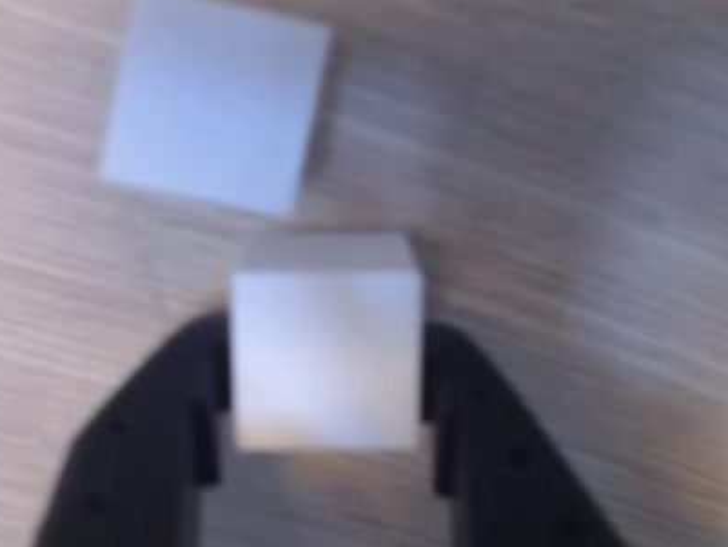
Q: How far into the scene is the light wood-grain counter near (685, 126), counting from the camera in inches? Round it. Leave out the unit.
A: 5
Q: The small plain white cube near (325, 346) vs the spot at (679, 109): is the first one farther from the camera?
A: no
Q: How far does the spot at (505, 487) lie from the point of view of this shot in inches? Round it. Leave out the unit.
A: 3
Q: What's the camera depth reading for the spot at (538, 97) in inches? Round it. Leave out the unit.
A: 5
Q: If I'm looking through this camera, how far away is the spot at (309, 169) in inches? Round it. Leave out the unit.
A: 5
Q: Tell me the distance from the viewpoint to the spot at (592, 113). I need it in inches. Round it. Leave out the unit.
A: 5
